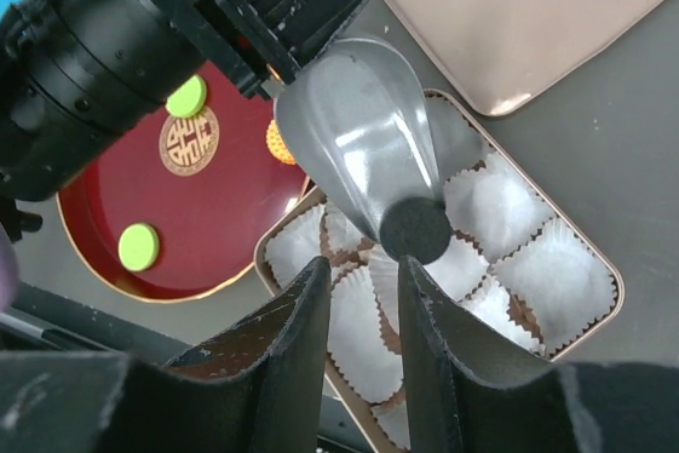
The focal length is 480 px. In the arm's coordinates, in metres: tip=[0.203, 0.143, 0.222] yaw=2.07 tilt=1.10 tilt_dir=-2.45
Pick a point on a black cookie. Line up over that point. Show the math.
Black cookie: pixel (418, 227)
Spot straight below the gripper: (464, 281)
Gap right in the image ≈ -0.010 m
Gap up in the image ≈ 0.026 m
Image right, in the arm's axes = (cos(yaw), sin(yaw)) = (cos(2.07), sin(2.07)) = (-0.479, 0.878)
Image up, in the arm's axes = (-sin(yaw), cos(yaw)) = (-0.878, -0.479)
Move = gap right × image right + gap up × image up = -0.010 × (-0.479, 0.878) + 0.026 × (-0.878, -0.479) = (-0.018, -0.021) m
Goal = tip + move = (0.203, 0.143) + (-0.018, -0.021) = (0.185, 0.122) m
Length of the move = √((-0.018)² + (-0.021)²) = 0.028 m
Already lined up (within 0.02 m)? 0.028 ≥ 0.02, so no
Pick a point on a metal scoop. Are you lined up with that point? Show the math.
Metal scoop: pixel (361, 138)
Spot straight below the gripper: (464, 281)
Gap right in the image ≈ -0.032 m
Gap up in the image ≈ 0.070 m
Image right, in the arm's axes = (cos(yaw), sin(yaw)) = (cos(2.07), sin(2.07)) = (-0.479, 0.878)
Image up, in the arm's axes = (-sin(yaw), cos(yaw)) = (-0.878, -0.479)
Move = gap right × image right + gap up × image up = -0.032 × (-0.479, 0.878) + 0.070 × (-0.878, -0.479) = (-0.046, -0.062) m
Goal = tip + move = (0.203, 0.143) + (-0.046, -0.062) = (0.157, 0.081) m
Length of the move = √((-0.046)² + (-0.062)²) = 0.077 m
Lined up (within 0.02 m)? 0.077 ≥ 0.02, so no
